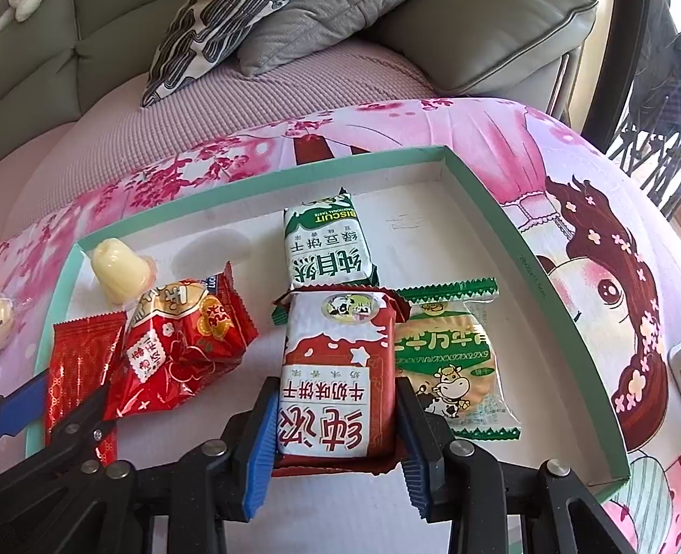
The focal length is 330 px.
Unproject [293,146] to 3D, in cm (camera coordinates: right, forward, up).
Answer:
(-4.0, 26.8, 11.2)

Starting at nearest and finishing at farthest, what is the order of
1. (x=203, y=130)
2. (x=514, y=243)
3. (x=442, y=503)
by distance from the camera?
(x=442, y=503) < (x=514, y=243) < (x=203, y=130)

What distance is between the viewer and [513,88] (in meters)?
0.353

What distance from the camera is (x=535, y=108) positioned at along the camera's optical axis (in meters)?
0.391

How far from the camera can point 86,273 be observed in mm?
202

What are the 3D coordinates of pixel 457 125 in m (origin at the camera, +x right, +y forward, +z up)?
(0.112, 0.279, 0.145)

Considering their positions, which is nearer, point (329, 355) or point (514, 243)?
point (329, 355)

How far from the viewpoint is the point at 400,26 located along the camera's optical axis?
385 millimetres

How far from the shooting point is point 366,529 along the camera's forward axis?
0.356 feet

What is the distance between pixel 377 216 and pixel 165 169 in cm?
21.2

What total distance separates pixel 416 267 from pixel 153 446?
174mm

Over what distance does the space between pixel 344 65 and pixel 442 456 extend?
1.487 ft

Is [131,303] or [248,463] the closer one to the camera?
[248,463]

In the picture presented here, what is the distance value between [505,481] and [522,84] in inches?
18.79

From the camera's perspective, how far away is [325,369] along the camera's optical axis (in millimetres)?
105

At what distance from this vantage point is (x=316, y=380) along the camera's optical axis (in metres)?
0.103

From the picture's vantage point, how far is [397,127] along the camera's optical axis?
27.8 cm

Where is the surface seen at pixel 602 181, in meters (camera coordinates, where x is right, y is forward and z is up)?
(0.244, 0.228, 0.094)

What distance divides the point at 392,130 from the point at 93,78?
34.48 inches

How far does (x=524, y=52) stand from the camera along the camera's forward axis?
11.81 inches

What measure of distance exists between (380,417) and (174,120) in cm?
40.7

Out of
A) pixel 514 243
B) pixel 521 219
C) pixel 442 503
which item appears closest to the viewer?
pixel 442 503

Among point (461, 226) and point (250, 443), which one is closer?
point (250, 443)
